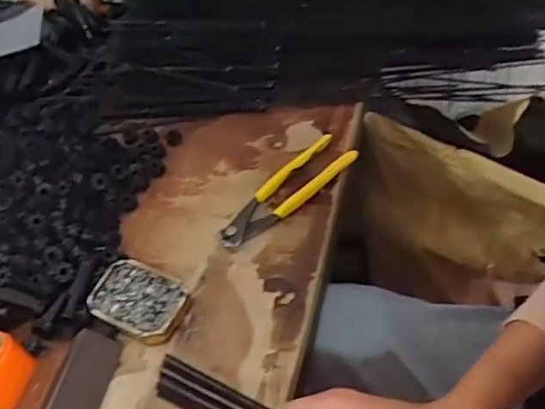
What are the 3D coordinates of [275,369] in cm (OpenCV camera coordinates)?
(0.2, 13.5, 43.2)

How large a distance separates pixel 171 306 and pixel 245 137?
0.709 feet

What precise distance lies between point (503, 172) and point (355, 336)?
0.773 ft

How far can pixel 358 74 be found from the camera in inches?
23.87

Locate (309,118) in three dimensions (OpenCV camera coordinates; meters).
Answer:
(0.042, -0.097, 0.600)

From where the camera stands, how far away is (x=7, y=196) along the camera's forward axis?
534 millimetres

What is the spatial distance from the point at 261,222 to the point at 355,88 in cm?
21.3

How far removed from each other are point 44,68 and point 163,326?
17.21 inches

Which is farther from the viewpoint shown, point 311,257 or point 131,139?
point 131,139

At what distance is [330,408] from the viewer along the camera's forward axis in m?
0.371

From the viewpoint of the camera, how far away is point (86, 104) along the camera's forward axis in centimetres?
64.9

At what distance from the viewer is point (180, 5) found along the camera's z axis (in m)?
0.704

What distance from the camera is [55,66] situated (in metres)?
0.706

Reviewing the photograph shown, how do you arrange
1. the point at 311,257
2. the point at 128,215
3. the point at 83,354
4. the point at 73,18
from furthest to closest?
the point at 73,18, the point at 128,215, the point at 311,257, the point at 83,354

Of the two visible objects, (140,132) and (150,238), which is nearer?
(150,238)

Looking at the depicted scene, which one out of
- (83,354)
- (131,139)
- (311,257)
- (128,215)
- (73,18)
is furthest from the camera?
(73,18)

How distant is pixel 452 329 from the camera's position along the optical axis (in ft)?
1.654

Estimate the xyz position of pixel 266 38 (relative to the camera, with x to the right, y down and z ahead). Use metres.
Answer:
(-0.007, -0.198, 0.628)

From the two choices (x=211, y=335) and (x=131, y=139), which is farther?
(x=131, y=139)

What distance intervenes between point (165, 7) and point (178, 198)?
31.2 centimetres

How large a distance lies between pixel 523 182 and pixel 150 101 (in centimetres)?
43.1

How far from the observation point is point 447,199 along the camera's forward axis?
65.3 cm

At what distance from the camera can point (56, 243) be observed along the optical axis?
20.59 inches
